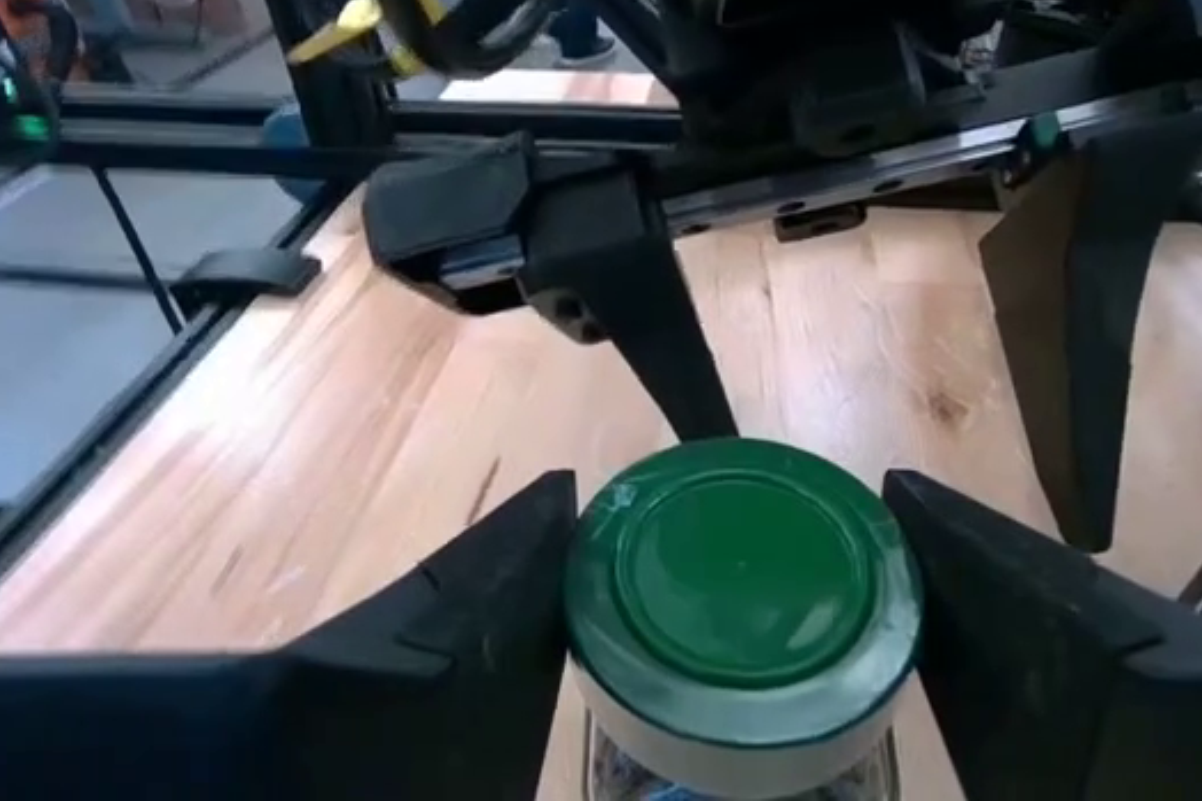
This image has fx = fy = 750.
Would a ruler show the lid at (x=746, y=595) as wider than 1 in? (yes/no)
yes

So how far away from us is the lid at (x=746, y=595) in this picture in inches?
about 3.3 in

